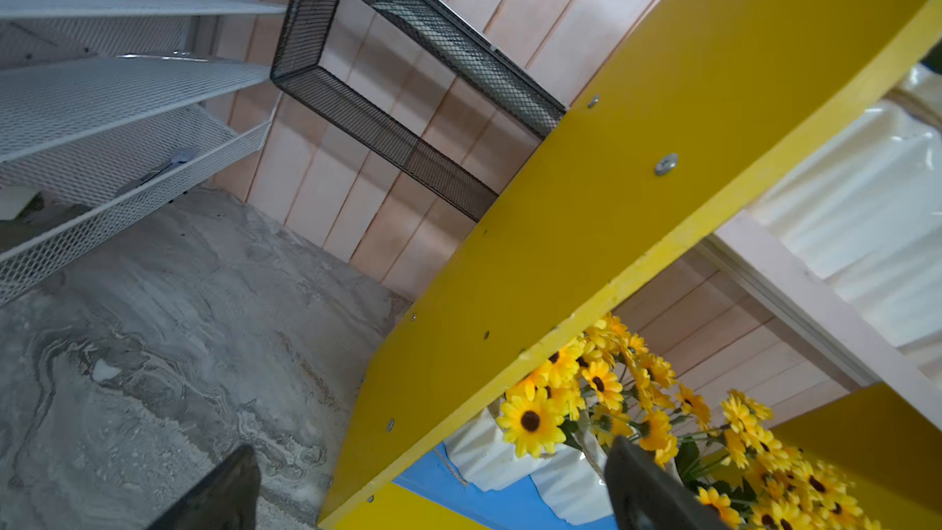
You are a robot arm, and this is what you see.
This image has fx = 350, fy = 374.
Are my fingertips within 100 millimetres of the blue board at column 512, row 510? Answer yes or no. no
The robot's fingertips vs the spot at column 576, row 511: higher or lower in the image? higher
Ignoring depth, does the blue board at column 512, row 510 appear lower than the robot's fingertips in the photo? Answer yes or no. yes
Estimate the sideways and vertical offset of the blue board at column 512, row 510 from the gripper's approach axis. right: 69 millimetres, then down: 234 millimetres
